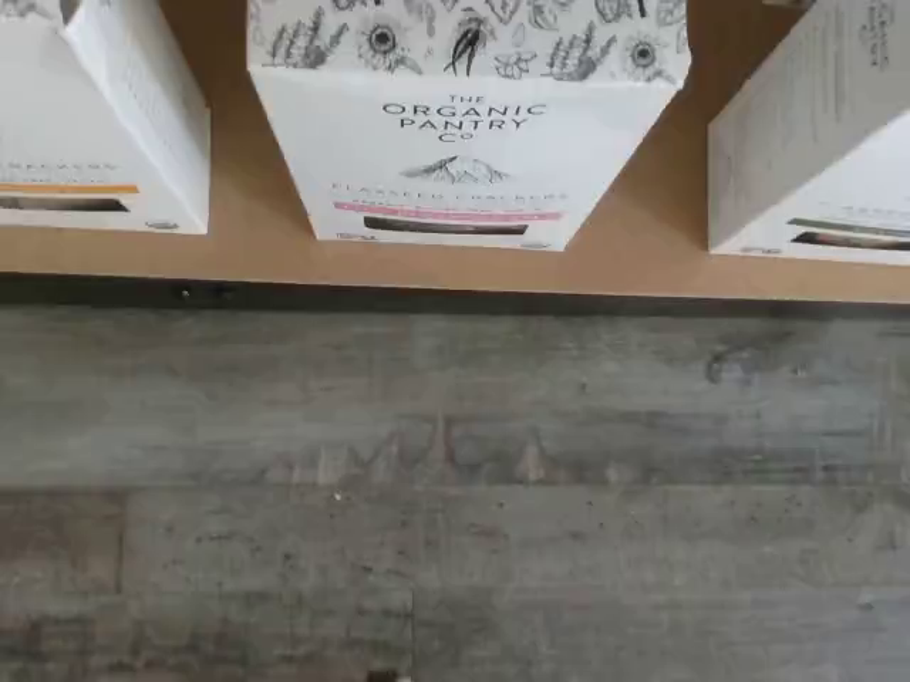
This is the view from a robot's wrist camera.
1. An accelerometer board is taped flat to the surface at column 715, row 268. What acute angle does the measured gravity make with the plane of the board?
90 deg.
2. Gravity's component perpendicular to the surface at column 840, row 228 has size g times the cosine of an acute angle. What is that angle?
89 deg.
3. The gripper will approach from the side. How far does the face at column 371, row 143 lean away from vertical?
2 deg.
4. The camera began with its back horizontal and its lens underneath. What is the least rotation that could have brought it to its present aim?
8 deg.
